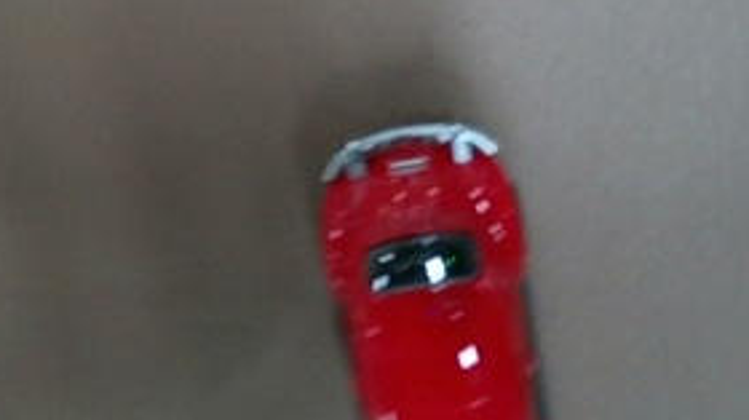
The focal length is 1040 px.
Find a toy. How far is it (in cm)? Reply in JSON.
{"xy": [423, 247], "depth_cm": 21.3}
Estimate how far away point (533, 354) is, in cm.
24.5
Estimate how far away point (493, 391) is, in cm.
21.9
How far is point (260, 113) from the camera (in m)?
0.244
